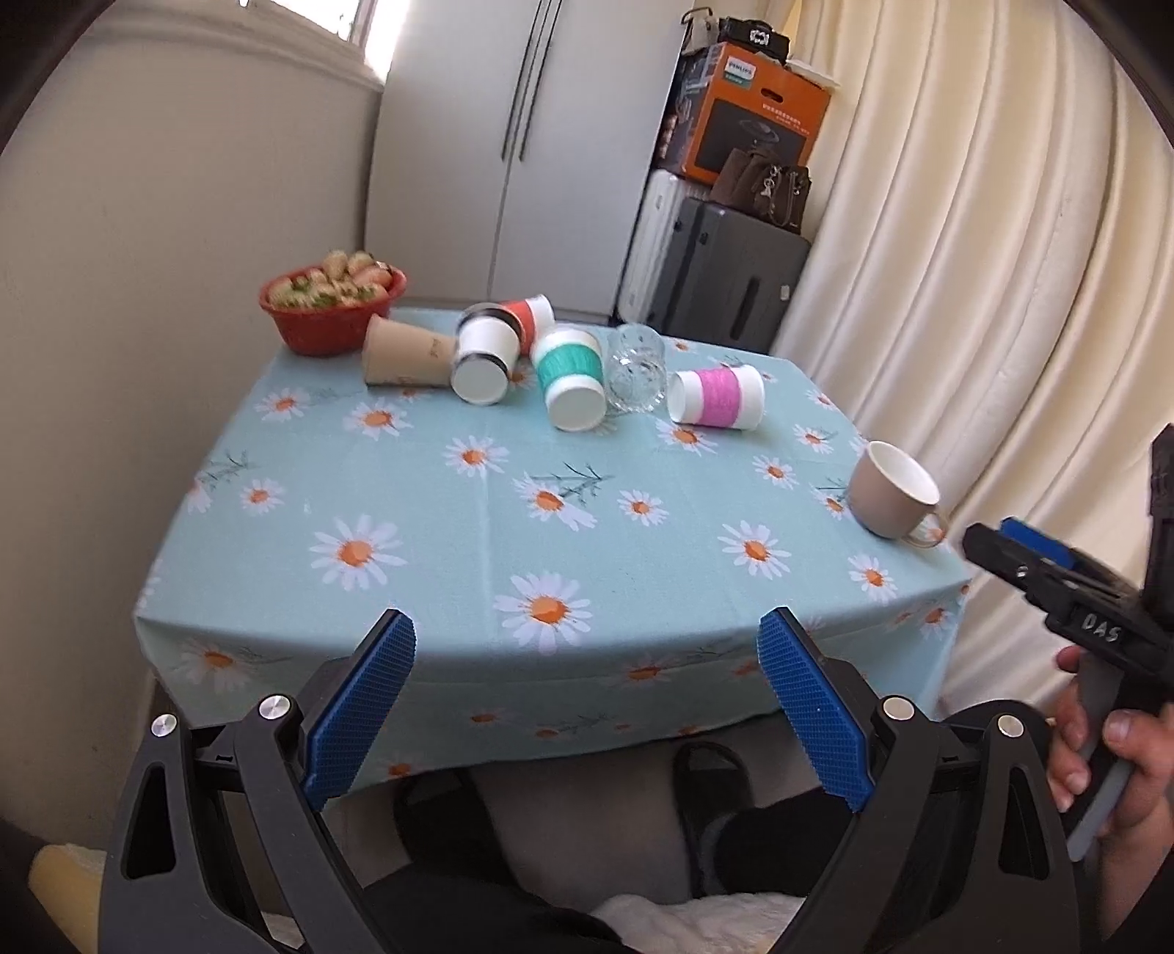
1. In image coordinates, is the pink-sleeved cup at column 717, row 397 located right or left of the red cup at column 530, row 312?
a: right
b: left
a
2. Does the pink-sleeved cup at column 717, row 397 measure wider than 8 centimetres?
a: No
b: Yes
a
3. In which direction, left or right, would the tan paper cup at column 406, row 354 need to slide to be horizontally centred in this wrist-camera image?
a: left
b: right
b
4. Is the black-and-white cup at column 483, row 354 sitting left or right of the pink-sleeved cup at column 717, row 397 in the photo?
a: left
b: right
a
